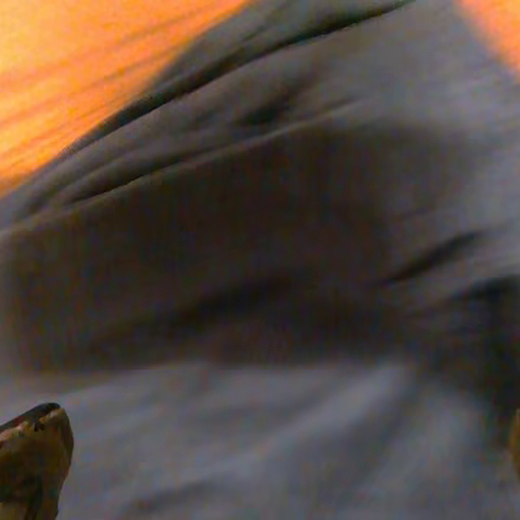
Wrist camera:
<question>So is the navy fabric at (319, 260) left of the fingers, or right of them? Tell me briefly.</question>
<answer>That's right.</answer>
<question>After going 20 centimeters forward, am I still short of the navy fabric?</question>
<answer>no</answer>
